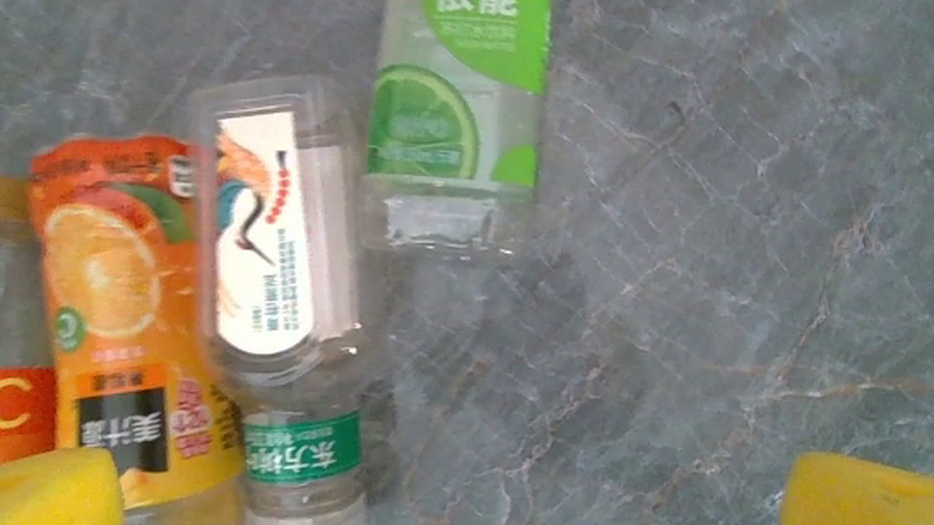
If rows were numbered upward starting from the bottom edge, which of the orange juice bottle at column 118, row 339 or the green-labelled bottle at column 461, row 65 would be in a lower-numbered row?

The orange juice bottle

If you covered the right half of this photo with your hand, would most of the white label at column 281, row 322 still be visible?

Yes

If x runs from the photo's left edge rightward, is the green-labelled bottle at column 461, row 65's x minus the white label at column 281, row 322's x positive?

Yes

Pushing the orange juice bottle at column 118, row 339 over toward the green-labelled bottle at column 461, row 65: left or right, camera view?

Right

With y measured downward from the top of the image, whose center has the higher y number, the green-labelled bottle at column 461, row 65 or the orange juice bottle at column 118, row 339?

The orange juice bottle

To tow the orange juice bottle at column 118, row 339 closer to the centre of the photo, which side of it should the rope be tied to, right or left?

Right

